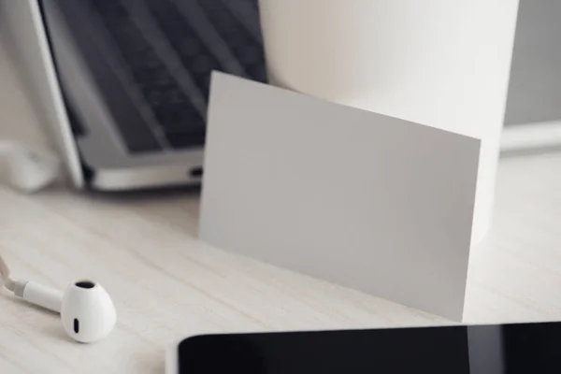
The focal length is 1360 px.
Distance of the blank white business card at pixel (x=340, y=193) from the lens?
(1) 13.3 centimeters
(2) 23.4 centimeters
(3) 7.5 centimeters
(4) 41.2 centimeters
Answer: 4
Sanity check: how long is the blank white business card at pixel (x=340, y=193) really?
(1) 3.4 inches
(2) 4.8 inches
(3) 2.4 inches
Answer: 1
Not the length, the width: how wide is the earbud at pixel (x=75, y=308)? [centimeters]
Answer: 1.6 centimeters
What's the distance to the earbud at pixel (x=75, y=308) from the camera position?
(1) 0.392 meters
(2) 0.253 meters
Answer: 1
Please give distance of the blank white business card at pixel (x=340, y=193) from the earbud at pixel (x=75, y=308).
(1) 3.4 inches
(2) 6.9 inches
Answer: 1
